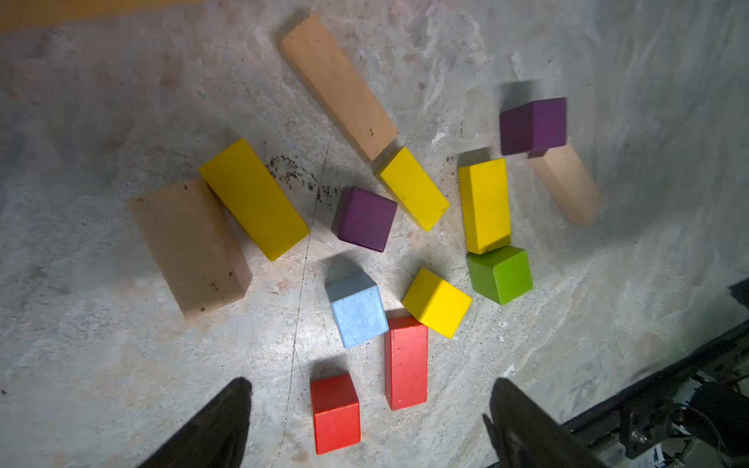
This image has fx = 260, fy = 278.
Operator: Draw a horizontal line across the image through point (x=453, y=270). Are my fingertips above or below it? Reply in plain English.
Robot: In the image, the fingertips are below point (x=453, y=270).
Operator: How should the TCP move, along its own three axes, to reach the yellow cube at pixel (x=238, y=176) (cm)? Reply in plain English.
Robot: That's 7.1 centimetres left, 5.2 centimetres up and 7.8 centimetres forward.
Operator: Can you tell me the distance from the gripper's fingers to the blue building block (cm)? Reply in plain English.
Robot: Around 6.4 centimetres to the blue building block.
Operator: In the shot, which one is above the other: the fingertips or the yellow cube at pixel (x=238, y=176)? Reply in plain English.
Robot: The yellow cube at pixel (x=238, y=176) appears above the fingertips in the shot.
